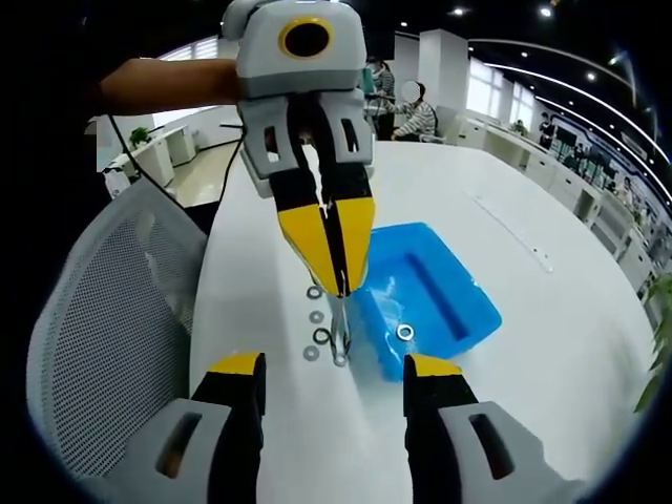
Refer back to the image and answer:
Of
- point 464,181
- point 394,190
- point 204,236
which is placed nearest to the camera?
point 204,236

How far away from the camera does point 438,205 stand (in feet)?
1.378

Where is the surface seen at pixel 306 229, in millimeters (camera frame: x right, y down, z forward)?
(-15, -13, 105)

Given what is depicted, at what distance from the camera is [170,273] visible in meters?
0.242

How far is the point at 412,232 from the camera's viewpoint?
27.9 centimetres

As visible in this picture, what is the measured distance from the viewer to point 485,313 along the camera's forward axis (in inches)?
7.20

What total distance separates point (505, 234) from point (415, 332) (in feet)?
1.044

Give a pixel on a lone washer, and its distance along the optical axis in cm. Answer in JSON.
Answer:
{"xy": [404, 332], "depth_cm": 21.7}

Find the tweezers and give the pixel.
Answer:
[338, 316]

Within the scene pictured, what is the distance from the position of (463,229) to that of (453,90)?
4449 millimetres

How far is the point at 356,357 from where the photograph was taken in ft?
0.660

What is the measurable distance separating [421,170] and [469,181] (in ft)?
0.504

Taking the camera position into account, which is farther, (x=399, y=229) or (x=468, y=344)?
(x=399, y=229)

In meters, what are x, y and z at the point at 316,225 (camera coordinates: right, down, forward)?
(-0.010, -0.015, 0.106)

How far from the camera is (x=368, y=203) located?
0.368 feet

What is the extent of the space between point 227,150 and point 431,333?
4.261 m

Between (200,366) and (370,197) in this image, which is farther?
(200,366)

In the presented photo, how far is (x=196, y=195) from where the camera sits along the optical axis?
6.714ft

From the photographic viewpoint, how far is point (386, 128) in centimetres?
205.1
